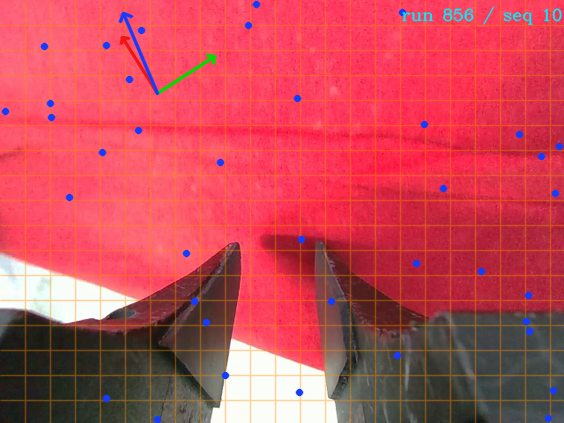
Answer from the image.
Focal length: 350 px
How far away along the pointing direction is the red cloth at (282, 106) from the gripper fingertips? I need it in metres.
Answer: Roughly 0.041 m.
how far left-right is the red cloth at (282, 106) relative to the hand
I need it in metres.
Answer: 0.002 m to the right.
